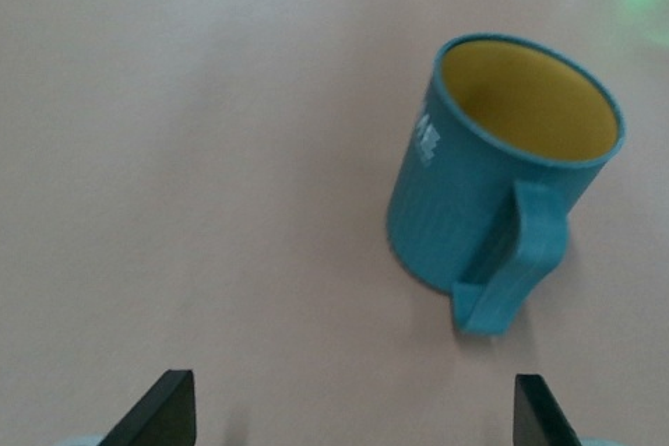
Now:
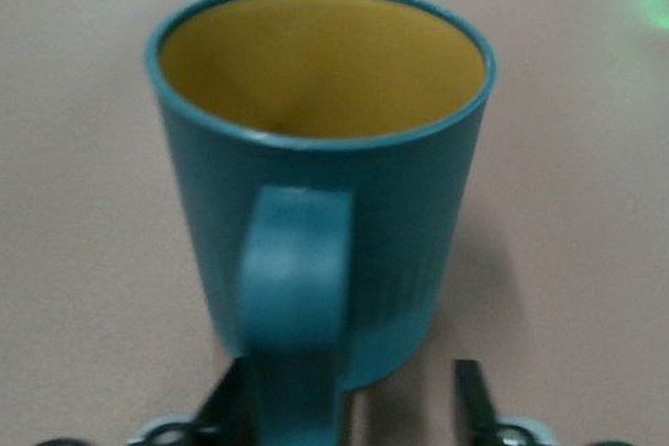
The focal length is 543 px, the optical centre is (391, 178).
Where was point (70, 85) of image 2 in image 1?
[220, 47]
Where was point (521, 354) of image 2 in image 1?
[575, 278]
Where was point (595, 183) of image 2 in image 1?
[613, 168]
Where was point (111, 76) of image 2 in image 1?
[248, 41]
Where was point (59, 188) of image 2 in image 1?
[247, 136]
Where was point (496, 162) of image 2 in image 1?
hidden
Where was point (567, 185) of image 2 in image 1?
hidden
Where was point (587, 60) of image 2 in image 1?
[603, 65]
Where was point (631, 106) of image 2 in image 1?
[636, 109]
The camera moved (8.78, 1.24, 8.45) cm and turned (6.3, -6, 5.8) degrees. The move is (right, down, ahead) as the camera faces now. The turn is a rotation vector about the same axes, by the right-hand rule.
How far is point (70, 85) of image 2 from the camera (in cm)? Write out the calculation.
In image 1: (220, 47)
Lens distortion: small
Without the rotation = (220, 47) rotated by (-6.3, 6, -5.8) degrees = (274, 126)
Disparity in x = 274 - 70 = 204 px
Pixels from centre = 274 - 391 = -117 px
Depth = (focal length × move right - pixels from centre × move ahead) / disparity = (543 × 8.78 - (-117) × 8.45) / 204 = (4767.54 - (-988.65)) / 204 = 5756.19 / 204 = 28.2 cm
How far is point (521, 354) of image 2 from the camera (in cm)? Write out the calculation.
In image 1: (575, 278)
Lens distortion: small
Without the rotation = (575, 278) rotated by (-6.3, 6, -5.8) degrees = (660, 323)
Disparity in x = 660 - 521 = 139 px
Pixels from centre = 660 - 391 = 269 px
Depth = (focal length × move right - pixels from centre × move ahead) / disparity = (543 × 8.78 - 269 × 8.45) / 139 = (4767.54 - 2273.05) / 139 = 2494.49 / 139 = 17.9 cm
